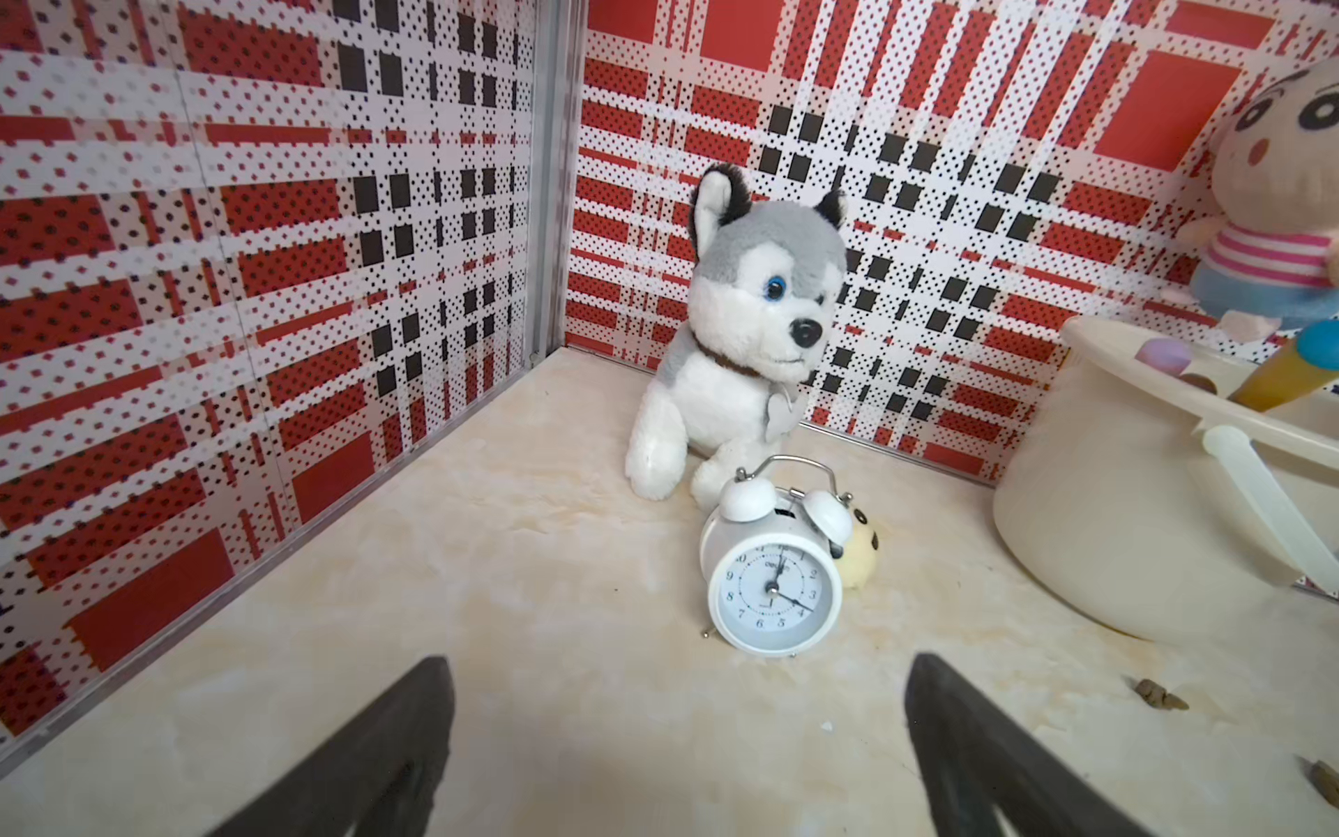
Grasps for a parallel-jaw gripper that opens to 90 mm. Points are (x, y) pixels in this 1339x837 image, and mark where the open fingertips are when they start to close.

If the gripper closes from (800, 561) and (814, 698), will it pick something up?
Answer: No

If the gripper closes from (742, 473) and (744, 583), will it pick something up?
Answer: Yes

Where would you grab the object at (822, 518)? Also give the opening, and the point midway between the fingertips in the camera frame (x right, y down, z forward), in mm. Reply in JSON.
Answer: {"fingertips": [[706, 504], [858, 542]], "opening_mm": 90, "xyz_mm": [60, 58, 268]}

